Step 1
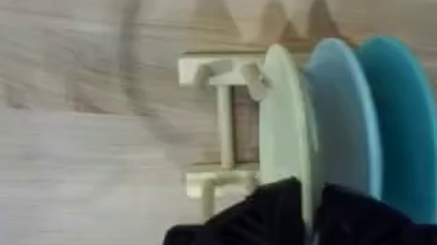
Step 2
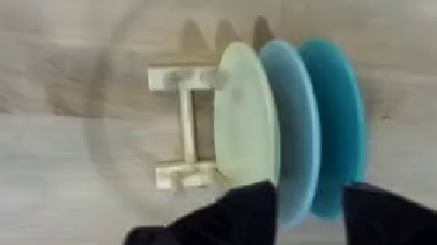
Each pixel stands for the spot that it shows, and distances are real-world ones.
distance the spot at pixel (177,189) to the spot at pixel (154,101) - 64 mm
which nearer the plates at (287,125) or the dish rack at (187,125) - the plates
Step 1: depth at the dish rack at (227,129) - 304 mm
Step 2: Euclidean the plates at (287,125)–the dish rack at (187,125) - 98 mm
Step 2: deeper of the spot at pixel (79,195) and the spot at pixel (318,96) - the spot at pixel (79,195)
